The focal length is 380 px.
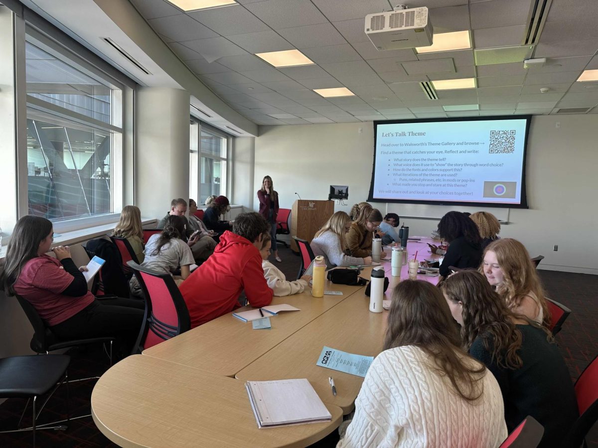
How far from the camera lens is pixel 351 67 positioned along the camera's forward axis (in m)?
5.03

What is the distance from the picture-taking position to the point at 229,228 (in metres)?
6.47

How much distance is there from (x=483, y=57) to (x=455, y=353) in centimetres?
442

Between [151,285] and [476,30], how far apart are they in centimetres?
380

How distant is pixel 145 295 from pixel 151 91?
4041 millimetres

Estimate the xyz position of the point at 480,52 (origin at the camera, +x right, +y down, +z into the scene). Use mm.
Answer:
(2036, -1935, 4305)

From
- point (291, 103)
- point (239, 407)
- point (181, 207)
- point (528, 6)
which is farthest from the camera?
point (291, 103)

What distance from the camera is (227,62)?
506 centimetres

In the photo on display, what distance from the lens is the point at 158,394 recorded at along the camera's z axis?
1295 millimetres

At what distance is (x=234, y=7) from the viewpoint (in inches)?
137

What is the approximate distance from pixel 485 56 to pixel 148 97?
4.37 meters

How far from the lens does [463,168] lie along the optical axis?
791 cm

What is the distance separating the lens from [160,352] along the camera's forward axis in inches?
64.0

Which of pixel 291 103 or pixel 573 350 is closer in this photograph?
pixel 573 350

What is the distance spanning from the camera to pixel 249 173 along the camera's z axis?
9727mm

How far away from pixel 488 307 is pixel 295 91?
18.3ft

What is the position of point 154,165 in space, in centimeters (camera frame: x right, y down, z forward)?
(-206, -84, 546)

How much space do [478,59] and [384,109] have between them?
294cm

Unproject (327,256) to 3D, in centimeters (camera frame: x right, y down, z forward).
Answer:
(28, 32, 379)

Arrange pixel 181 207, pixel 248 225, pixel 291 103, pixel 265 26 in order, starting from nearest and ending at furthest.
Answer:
pixel 248 225
pixel 265 26
pixel 181 207
pixel 291 103

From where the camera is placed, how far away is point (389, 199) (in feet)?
28.3

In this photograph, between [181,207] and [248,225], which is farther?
[181,207]

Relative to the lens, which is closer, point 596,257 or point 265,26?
point 265,26
